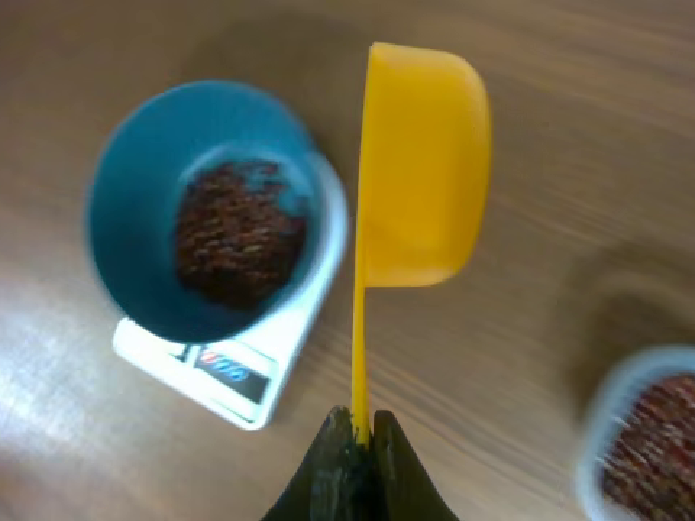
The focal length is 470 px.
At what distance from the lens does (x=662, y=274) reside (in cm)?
31.6

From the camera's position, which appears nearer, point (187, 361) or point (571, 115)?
point (571, 115)

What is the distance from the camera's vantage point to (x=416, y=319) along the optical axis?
36.0cm

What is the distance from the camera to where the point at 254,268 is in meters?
0.35

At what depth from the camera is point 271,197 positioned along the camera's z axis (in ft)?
1.17

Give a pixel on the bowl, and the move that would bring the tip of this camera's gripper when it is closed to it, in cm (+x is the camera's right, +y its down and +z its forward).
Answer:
(204, 210), offset (-11.4, -7.3, 27.3)

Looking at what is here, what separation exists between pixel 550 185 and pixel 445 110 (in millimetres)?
271

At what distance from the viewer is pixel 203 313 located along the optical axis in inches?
13.73

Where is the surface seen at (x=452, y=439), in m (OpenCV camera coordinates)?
(0.078, 0.132, 0.344)

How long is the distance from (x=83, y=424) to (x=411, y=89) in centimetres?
45.4

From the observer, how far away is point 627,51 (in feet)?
1.10

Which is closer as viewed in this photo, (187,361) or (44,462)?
(187,361)

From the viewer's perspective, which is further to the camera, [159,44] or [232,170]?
[159,44]

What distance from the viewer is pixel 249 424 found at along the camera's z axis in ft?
1.22

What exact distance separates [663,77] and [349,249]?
26.5 centimetres

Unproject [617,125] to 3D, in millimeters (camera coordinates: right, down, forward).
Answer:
(198, -99, 334)

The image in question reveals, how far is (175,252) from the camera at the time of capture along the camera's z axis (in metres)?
0.37

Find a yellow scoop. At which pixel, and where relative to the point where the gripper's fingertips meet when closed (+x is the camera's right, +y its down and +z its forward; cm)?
(424, 159), offset (1.3, -5.7, 0.9)

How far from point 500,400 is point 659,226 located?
167 millimetres
